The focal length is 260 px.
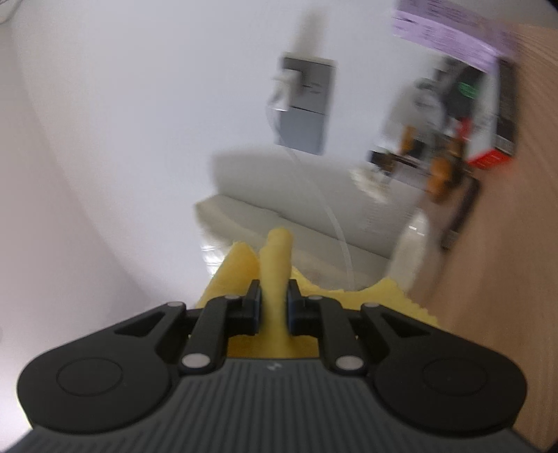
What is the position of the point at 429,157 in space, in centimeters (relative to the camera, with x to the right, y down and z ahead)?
(19.6, -8.7, 28.1)

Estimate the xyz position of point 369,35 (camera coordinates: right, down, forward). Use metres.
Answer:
(0.135, -0.269, 0.279)

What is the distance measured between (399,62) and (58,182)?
194.7cm

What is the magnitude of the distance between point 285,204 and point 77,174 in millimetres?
1340

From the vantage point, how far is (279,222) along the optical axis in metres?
0.612

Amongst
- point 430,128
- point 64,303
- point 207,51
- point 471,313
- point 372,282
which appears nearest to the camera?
point 471,313

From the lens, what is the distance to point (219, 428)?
0.036m

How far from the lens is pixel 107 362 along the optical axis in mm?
48

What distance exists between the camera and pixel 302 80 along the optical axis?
373mm

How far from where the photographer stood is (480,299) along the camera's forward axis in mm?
136

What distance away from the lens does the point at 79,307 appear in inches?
72.93

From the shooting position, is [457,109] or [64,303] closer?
[457,109]

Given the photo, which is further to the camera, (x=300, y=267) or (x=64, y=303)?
(x=64, y=303)

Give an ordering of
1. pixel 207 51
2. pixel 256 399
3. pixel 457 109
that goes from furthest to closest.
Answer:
1. pixel 207 51
2. pixel 457 109
3. pixel 256 399

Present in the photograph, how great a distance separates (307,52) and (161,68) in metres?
0.343

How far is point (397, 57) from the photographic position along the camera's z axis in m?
0.284

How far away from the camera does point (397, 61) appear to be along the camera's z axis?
28.8 cm

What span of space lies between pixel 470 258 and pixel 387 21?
317 mm

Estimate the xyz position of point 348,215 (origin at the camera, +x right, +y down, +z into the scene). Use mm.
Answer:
(158, -23, 536)

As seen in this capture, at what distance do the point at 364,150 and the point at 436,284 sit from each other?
27.0 cm

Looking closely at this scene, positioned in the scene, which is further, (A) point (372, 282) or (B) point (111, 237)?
(B) point (111, 237)

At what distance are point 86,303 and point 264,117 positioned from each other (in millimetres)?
2433

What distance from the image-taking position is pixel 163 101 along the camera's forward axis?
1.791 feet
